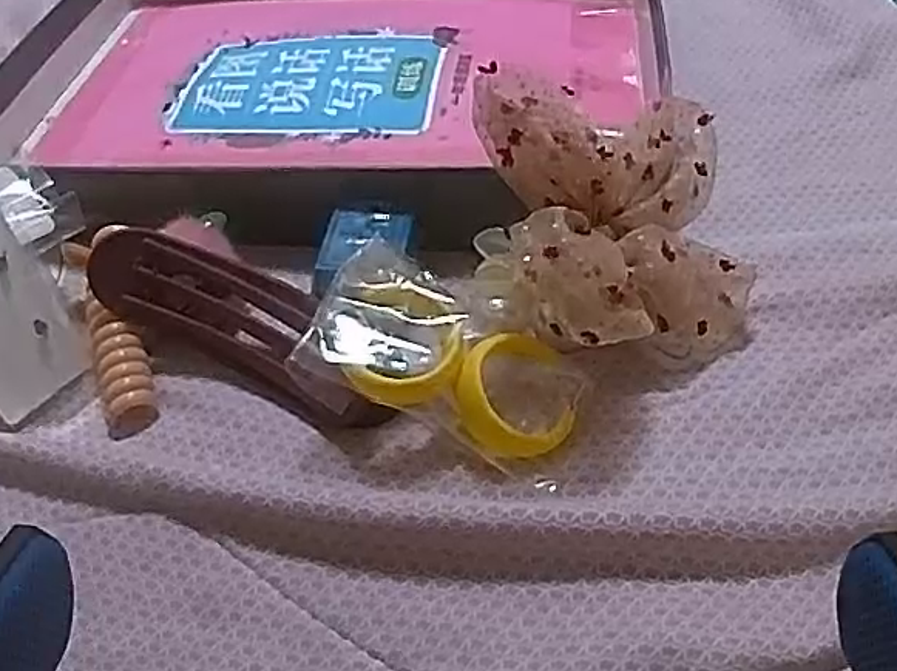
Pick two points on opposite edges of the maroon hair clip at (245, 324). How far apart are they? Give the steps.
True size ≈ 3.5 cm
Opposite edges: (222, 366), (273, 275)
Size in pixels = √((273 − 222)² + (366 − 275)²) = 104 px
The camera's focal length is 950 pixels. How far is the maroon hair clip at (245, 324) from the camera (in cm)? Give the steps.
Depth = focal length × true size ÷ size in pixels = 950 × 3.5 ÷ 104 = 32.0 cm
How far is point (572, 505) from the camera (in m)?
0.251
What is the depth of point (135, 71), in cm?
46.8
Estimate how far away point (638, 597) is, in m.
0.231
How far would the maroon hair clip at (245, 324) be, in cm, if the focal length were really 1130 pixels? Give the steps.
Depth = focal length × true size ÷ size in pixels = 1130 × 3.5 ÷ 104 = 38.0 cm
